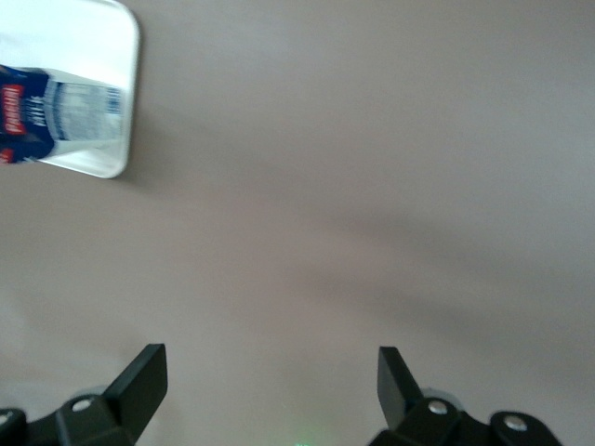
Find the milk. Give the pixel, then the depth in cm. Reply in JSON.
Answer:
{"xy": [56, 106], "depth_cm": 36.1}

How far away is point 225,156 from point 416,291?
1.064 ft

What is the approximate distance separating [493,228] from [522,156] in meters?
0.096

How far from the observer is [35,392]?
0.638m

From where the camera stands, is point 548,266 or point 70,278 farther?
point 70,278

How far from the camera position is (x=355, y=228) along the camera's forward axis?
1.606 ft

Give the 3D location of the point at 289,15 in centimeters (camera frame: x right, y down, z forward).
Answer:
(-1.2, -24.6, 42.1)

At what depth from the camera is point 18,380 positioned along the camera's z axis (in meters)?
0.633

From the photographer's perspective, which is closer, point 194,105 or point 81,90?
point 81,90

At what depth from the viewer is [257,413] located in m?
0.602

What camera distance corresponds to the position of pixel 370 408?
57.6cm

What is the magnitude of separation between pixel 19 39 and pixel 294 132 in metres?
0.371

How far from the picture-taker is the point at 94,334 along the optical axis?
1.926 feet

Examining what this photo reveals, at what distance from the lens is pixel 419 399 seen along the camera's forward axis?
113 mm

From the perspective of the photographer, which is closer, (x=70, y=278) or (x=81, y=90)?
(x=81, y=90)

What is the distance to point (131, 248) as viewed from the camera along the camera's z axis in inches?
20.99

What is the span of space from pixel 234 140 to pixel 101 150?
18.4cm

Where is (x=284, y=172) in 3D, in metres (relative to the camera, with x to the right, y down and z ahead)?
(-0.020, -0.069, 0.476)
